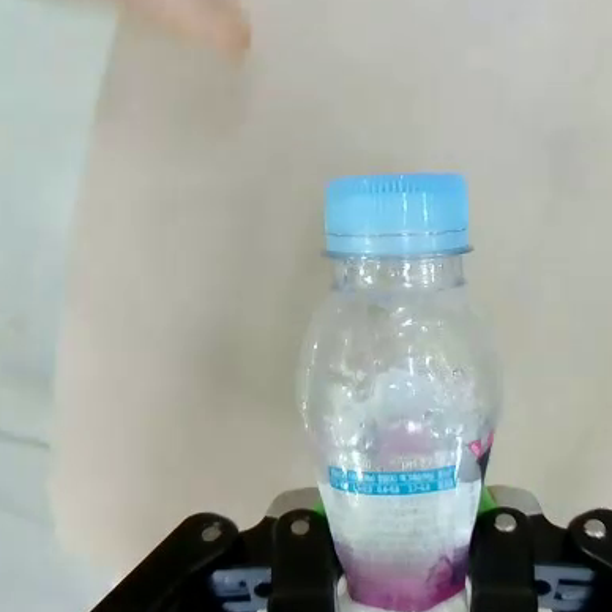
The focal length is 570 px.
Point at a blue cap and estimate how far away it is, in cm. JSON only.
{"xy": [379, 215], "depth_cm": 10.6}
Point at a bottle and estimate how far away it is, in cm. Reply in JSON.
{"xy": [396, 379], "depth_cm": 10.2}
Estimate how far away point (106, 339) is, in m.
0.206
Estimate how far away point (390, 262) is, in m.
0.109
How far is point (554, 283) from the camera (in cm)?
19.8
